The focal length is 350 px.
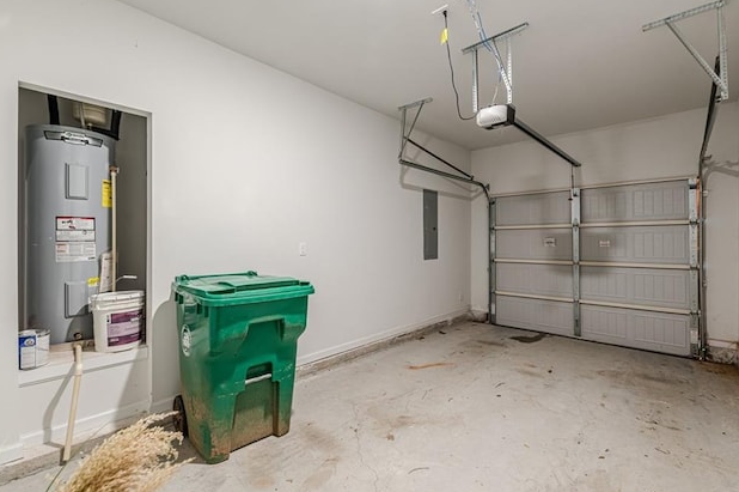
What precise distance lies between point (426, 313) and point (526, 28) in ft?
11.3

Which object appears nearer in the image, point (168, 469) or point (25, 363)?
point (168, 469)

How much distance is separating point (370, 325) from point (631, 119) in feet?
13.1

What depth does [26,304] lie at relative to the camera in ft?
7.23

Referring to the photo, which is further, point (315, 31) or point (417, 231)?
point (417, 231)

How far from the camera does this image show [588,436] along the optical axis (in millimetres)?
2343

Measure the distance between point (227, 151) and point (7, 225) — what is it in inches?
53.9

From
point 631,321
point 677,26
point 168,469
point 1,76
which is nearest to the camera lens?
point 168,469

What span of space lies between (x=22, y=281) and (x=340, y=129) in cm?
280

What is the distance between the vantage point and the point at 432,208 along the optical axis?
198 inches

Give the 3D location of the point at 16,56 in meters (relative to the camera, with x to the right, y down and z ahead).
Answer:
(-1.90, -1.01, 1.88)

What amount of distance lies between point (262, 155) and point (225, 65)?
0.72m

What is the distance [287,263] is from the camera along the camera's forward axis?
3.22 meters

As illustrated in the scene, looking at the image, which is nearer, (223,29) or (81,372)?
(81,372)

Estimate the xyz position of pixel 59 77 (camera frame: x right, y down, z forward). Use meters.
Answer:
(-1.79, -0.97, 2.02)

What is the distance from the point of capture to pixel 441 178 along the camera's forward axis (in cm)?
520

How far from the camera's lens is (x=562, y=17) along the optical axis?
240 centimetres

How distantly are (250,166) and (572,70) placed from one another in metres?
2.91

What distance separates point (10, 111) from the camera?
73.3 inches

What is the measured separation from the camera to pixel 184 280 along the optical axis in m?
2.39

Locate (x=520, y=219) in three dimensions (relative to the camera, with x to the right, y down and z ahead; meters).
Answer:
(2.25, -0.39, 5.30)

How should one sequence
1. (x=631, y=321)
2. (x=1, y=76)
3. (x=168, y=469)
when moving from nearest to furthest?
(x=168, y=469)
(x=1, y=76)
(x=631, y=321)

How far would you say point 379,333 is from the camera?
13.7ft
